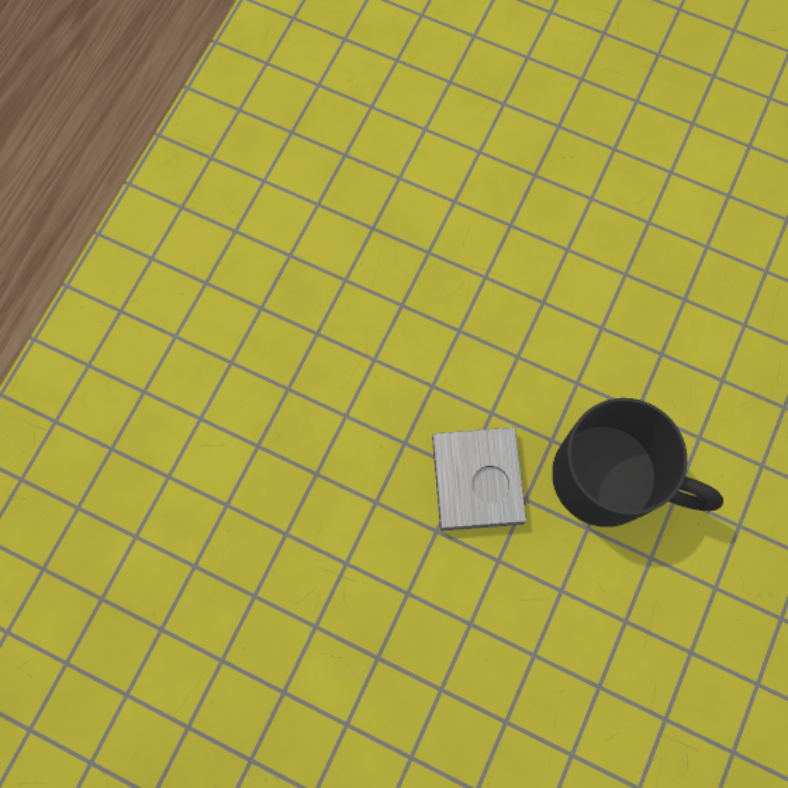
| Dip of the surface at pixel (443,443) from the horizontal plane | 0 deg |
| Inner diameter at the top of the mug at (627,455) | 0.076 meters |
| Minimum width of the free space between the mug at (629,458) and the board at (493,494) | 0.025 meters |
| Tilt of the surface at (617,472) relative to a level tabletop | 0 deg |
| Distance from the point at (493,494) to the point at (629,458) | 0.109 meters |
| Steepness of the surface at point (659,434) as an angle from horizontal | 89 deg |
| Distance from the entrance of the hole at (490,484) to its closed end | 0.005 meters |
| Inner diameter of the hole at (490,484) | 0.028 meters |
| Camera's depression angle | 75 deg |
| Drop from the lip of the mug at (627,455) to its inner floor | 0.073 meters |
